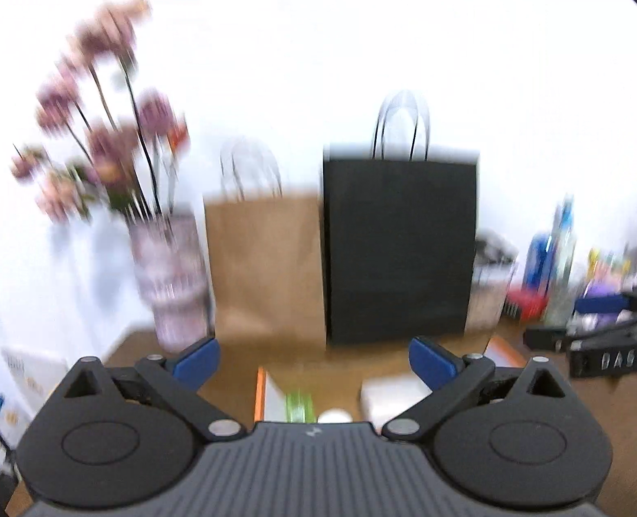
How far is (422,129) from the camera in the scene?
0.521m

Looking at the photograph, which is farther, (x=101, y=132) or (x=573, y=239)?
(x=573, y=239)

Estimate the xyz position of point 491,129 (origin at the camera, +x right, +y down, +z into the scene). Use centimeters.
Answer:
(36.2, -27.1, 52.4)

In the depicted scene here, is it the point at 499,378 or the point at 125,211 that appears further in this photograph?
the point at 125,211

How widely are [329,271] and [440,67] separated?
45.8 centimetres

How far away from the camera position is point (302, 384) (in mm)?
369

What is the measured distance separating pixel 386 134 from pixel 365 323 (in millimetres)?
342

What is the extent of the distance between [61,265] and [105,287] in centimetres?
15.3

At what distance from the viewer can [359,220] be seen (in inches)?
18.10

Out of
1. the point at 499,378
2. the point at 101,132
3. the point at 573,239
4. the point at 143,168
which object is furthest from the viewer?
the point at 573,239

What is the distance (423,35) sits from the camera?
0.462 metres

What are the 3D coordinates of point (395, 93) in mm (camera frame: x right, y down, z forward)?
(144, -309, 499)

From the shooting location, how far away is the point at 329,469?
4.6 centimetres

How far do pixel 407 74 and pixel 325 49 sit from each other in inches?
6.37

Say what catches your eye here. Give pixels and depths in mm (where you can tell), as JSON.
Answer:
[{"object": "orange-edged white tray", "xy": [272, 394], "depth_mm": 332}, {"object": "brown paper bag", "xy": [266, 269], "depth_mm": 514}, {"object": "black paper bag", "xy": [401, 249], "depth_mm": 473}, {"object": "brown table", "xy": [341, 355]}, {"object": "white block", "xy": [392, 394], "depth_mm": 339}]

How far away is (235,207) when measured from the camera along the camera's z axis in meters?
0.505

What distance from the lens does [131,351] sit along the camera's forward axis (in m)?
0.486

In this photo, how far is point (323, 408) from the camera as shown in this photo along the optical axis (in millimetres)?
357
